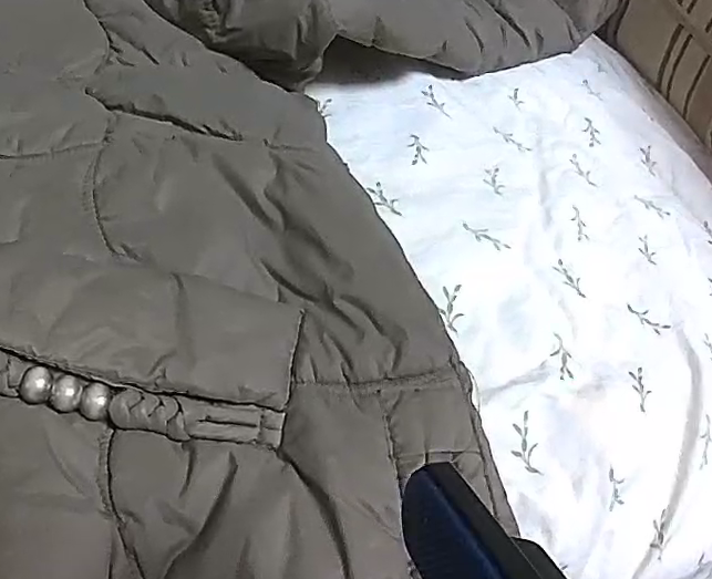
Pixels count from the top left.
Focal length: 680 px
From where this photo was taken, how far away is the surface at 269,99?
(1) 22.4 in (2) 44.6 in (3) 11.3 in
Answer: (3)
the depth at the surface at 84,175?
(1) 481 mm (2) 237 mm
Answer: (2)
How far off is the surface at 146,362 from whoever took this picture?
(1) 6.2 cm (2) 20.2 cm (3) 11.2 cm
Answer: (2)
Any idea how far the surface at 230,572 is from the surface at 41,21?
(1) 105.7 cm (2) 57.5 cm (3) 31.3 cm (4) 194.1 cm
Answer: (3)
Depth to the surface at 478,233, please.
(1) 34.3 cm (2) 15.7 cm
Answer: (1)
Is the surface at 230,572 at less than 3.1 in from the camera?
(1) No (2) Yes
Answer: (1)
